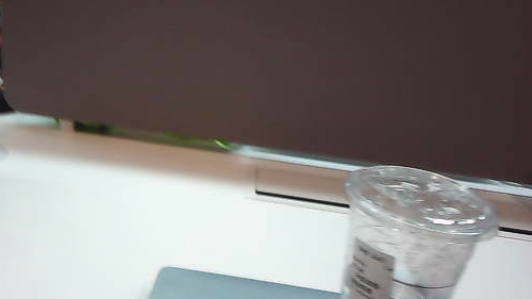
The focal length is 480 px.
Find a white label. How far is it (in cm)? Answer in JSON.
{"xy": [370, 280], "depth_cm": 32.7}
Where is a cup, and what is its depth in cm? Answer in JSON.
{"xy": [417, 222], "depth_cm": 29.9}
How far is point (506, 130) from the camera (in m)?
0.695
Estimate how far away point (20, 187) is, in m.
0.594
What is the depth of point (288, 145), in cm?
75.8
